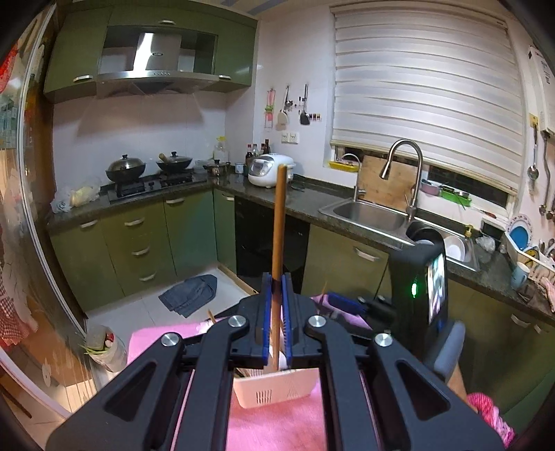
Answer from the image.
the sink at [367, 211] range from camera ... 1077 millimetres.
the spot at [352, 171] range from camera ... 1348 millimetres.
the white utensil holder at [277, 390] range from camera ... 253 millimetres.
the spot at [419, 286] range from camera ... 113 millimetres.
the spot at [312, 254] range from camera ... 1035 millimetres.
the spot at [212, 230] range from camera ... 1684 millimetres.
